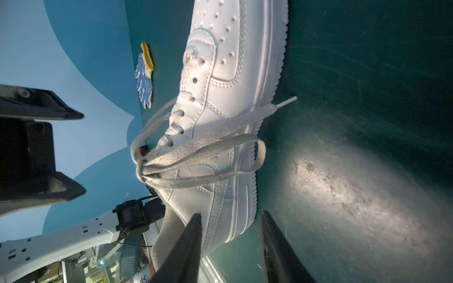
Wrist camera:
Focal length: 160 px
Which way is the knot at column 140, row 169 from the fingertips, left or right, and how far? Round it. It's 6 cm left.
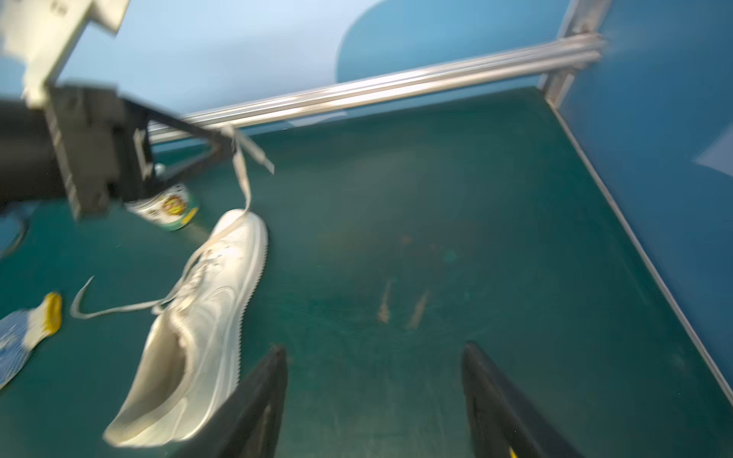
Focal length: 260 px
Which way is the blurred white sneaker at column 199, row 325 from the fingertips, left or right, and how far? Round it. It's 19 cm left.
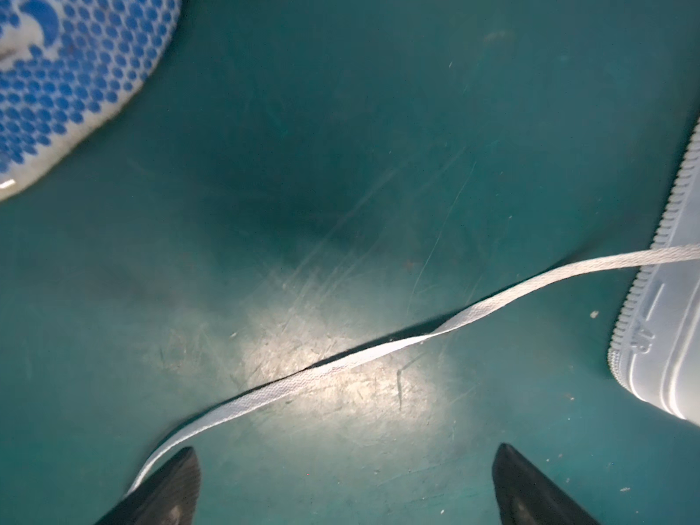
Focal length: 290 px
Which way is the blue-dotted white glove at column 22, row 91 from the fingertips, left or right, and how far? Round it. It's 11 cm left.
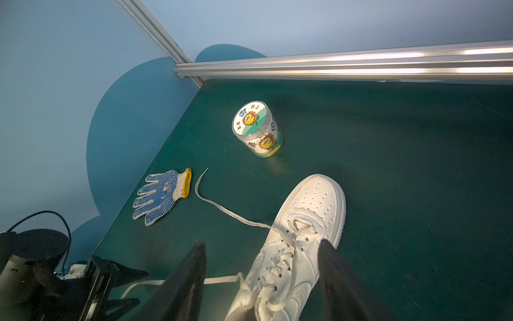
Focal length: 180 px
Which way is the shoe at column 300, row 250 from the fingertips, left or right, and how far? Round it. It's 5 cm right.
